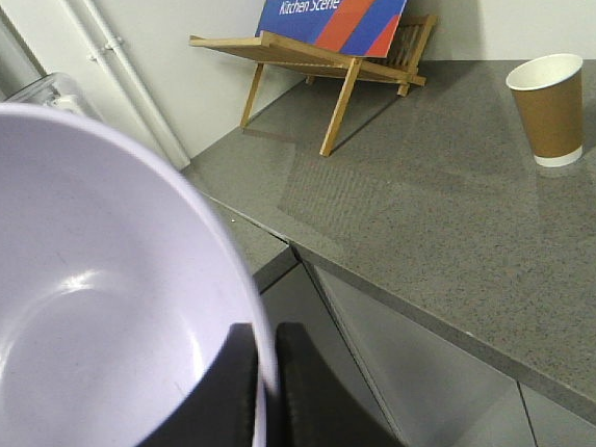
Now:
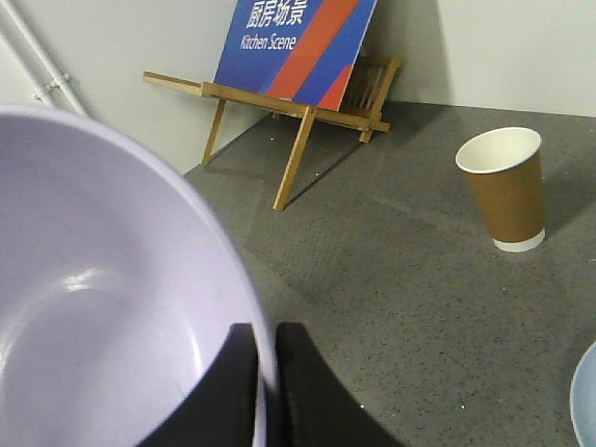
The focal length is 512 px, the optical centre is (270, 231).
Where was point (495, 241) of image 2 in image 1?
[537, 159]
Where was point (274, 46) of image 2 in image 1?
[316, 7]
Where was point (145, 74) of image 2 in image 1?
[190, 37]
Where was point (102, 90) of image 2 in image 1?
[151, 54]
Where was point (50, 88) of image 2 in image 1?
[105, 50]
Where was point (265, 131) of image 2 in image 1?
[299, 96]
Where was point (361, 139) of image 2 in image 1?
[399, 92]
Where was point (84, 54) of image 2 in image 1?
[136, 19]
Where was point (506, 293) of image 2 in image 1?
[549, 198]
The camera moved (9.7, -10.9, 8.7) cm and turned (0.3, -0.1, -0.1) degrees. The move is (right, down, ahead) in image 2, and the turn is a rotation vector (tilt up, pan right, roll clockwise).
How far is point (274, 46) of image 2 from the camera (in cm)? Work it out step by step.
In image 1: (316, 7)
Lens distortion: small
With the camera's turn undone = (316, 7) rotated by (-0.3, 0.1, 0.1) degrees = (317, 10)
Disparity in x = 317 − 274 = 43 px
Pixels from centre = 317 − 270 = 47 px
Depth = (focal length × move right − pixels from centre × move ahead) ÷ disparity = (512 × 9.7 − 47 × 8.7) ÷ 43 = (4966.4 − 408.9) ÷ 43 = 4557.5 ÷ 43 = 106.0 cm
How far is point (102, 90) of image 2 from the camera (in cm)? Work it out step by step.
In image 1: (151, 54)
Lens distortion: small
With the camera's turn undone = (151, 54) rotated by (-0.3, 0.1, 0.1) degrees = (152, 57)
Disparity in x = 152 − 102 = 50 px
Pixels from centre = 152 − 270 = -118 px
Depth = (focal length × move right − pixels from centre × move ahead) ÷ disparity = (512 × 9.7 − (-118) × 8.7) ÷ 50 = (4966.4 − (-1026.6)) ÷ 50 = 5993 ÷ 50 = 119.9 cm
